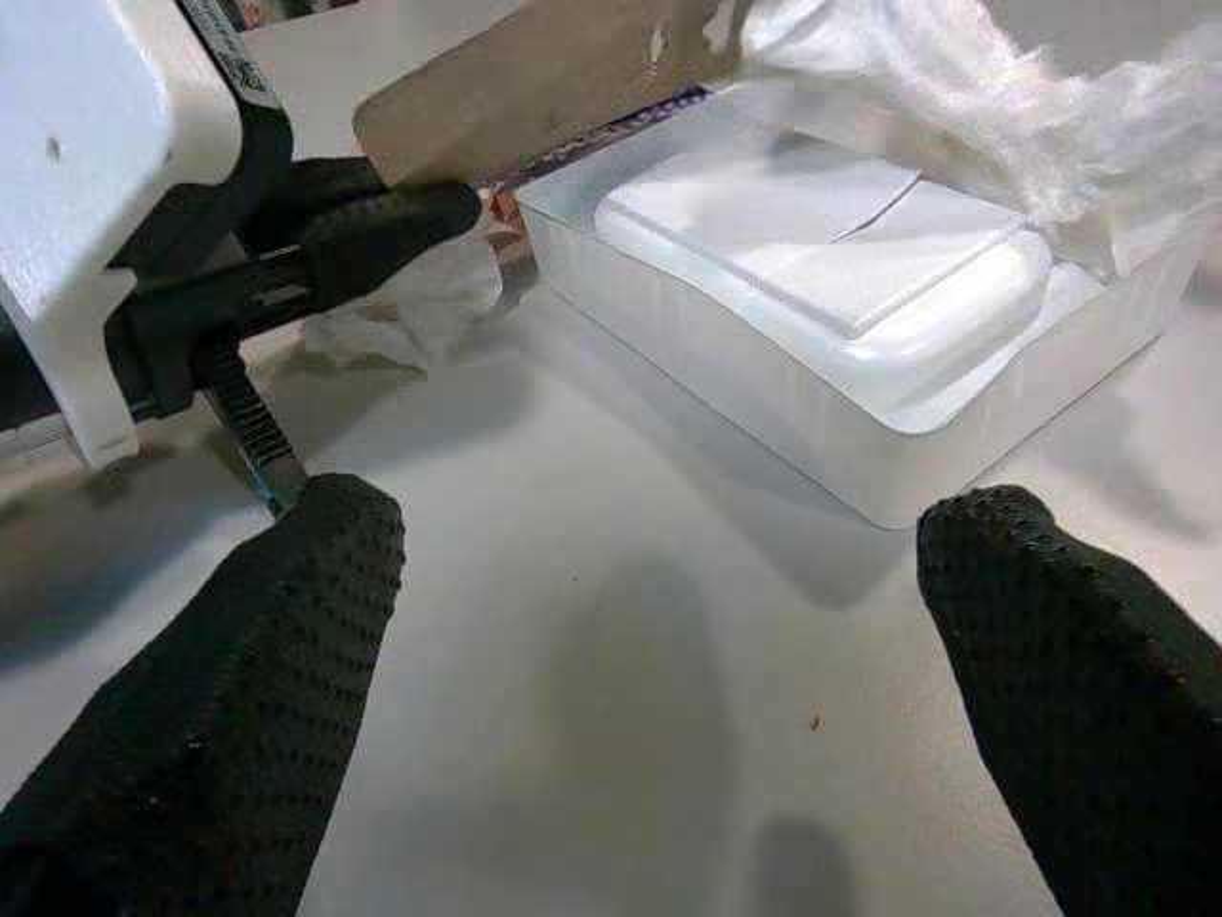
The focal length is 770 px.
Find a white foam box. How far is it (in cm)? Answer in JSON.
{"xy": [871, 316], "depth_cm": 15.5}
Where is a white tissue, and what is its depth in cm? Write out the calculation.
Position in the image: (409, 323)
Edge pixels: (337, 362), (499, 269)
Size in pixels = √((499 - 337)² + (362 - 269)²) = 187 px
Actual size ≈ 5.6 cm
Distance from the camera = focal length × actual size / size in pixels = 770 × 5.6 / 187 = 23.1 cm
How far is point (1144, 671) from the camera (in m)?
0.062
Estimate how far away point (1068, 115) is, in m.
0.162
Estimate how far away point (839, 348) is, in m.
0.153
